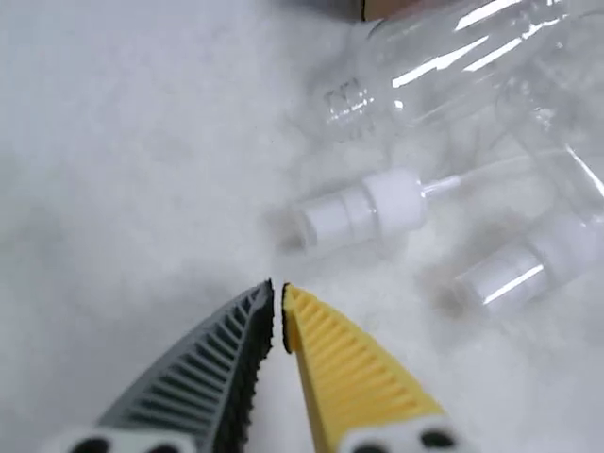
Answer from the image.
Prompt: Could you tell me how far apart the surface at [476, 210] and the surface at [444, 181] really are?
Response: 16 millimeters

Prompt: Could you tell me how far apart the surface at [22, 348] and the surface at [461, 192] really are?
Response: 182 millimeters

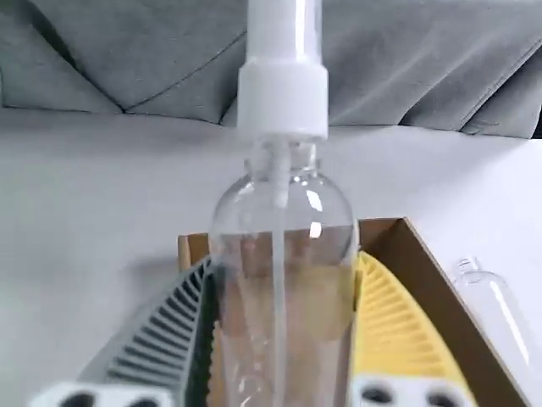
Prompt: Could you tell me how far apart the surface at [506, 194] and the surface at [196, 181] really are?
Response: 339 millimeters

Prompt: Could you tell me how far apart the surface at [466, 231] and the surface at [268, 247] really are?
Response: 329 millimeters

